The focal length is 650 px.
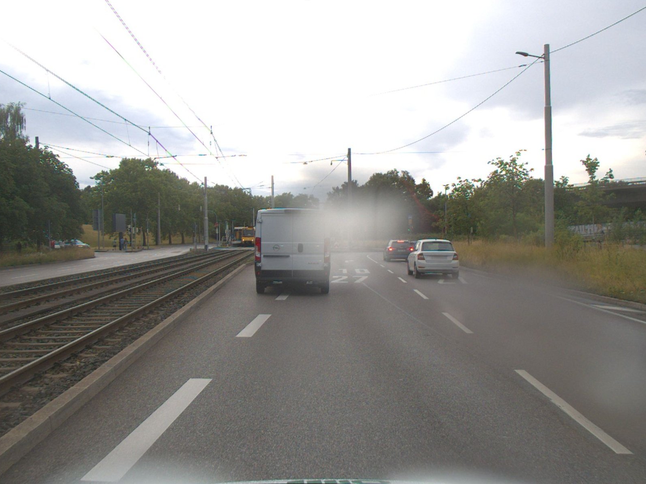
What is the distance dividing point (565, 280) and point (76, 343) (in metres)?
14.5

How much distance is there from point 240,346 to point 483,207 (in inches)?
1750

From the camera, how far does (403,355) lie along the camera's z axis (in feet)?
26.6

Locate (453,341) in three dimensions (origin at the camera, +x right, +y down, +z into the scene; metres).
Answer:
(1.82, 1.33, 9.21)

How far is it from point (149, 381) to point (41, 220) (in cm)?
5278

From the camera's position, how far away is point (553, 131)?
3541 centimetres

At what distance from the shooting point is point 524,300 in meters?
15.2

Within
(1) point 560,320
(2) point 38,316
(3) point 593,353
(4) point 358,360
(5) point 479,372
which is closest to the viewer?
(5) point 479,372

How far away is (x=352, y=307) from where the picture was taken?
1334 centimetres

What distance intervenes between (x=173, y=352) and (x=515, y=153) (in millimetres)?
36520

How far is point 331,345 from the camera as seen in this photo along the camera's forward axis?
877 centimetres

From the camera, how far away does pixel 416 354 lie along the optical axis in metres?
8.28

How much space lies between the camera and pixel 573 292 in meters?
17.3

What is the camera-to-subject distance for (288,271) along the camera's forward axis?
54.4ft

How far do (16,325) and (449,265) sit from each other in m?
16.8

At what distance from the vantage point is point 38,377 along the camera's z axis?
6911mm

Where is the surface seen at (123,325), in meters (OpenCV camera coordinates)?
(-3.41, 1.37, 11.08)

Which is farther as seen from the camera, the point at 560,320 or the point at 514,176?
the point at 514,176

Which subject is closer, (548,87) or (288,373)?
(288,373)

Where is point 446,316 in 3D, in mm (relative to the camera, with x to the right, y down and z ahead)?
(2276, 1305, 12115)

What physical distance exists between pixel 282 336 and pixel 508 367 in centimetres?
333

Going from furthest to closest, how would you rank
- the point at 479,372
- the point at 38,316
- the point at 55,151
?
the point at 55,151 > the point at 38,316 > the point at 479,372

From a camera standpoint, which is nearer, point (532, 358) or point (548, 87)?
point (532, 358)
